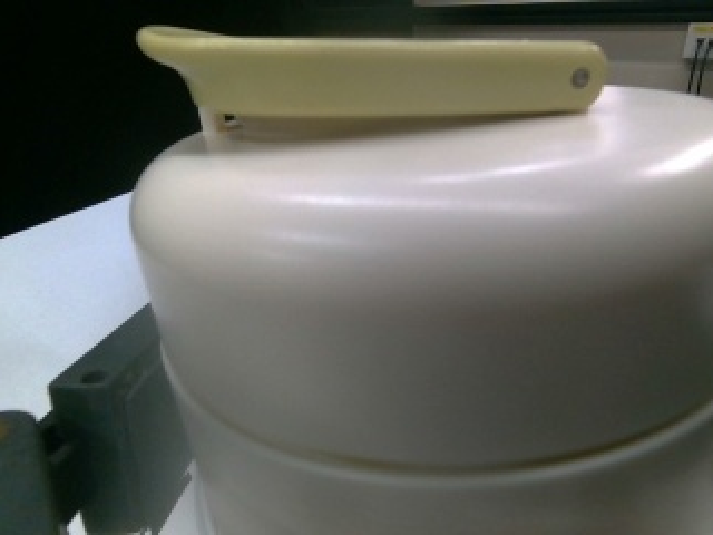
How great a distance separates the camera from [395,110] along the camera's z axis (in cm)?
5.4

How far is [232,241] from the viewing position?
4.7 cm

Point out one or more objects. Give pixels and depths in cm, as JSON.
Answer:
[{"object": "lid", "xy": [462, 290], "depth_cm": 4.1}]

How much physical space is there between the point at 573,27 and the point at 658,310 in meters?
1.341

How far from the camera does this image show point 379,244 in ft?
0.140

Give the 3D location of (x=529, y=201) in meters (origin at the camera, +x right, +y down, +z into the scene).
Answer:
(0.016, -0.006, 0.043)

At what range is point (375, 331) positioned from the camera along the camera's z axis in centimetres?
4.3

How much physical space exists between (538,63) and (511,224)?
0.024 m

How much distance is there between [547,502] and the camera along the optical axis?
0.049m

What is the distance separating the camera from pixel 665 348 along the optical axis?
1.78 inches

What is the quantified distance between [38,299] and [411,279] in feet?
0.995

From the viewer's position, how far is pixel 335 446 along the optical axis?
50 millimetres

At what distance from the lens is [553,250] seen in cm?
4.1

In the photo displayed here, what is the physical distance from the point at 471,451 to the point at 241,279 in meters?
0.028

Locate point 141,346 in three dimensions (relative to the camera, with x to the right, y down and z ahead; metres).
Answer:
(-0.029, 0.011, 0.069)
